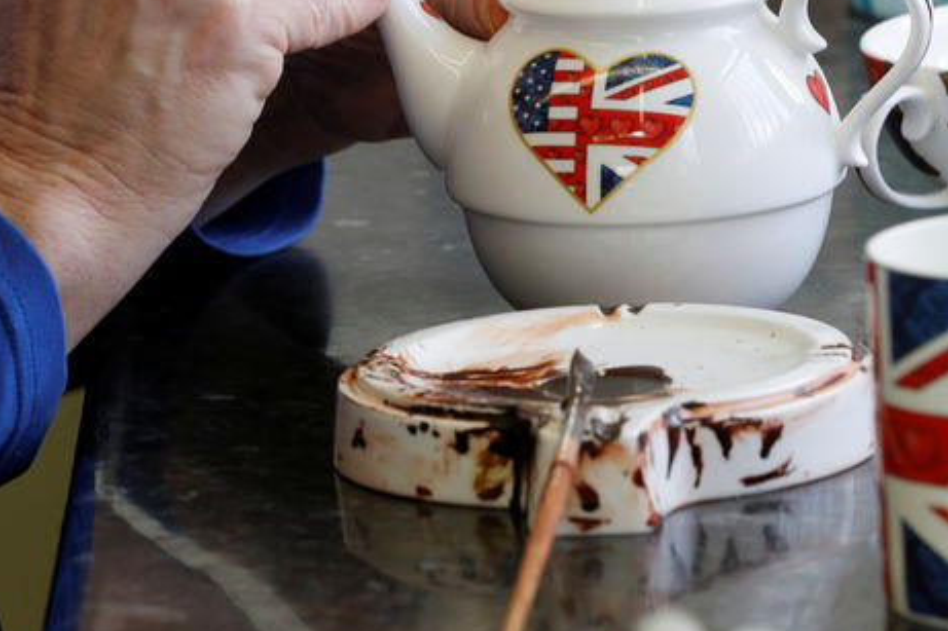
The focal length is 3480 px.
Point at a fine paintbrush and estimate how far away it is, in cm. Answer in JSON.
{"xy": [543, 521], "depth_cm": 77.3}
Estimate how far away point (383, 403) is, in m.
0.838
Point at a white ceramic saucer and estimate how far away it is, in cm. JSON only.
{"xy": [636, 420], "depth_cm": 80.8}
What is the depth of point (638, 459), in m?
0.803
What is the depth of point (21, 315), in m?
0.876
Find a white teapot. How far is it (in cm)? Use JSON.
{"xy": [642, 122], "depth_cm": 90.7}
